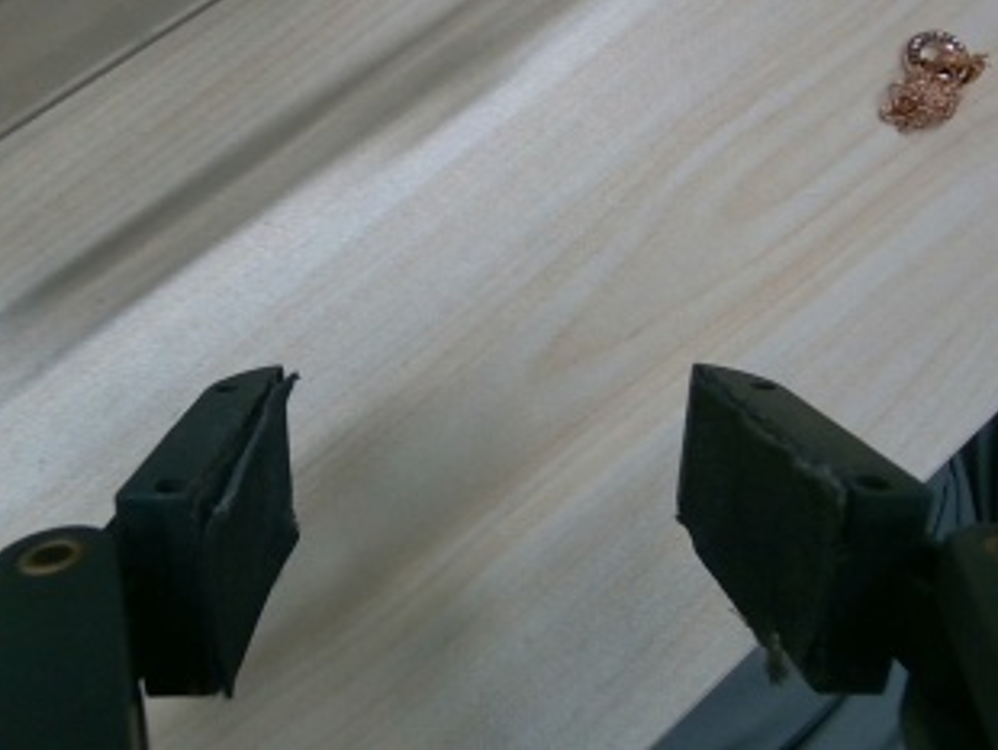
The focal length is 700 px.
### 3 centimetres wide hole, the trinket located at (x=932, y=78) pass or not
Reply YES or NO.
YES

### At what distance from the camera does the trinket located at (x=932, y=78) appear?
15.2 centimetres

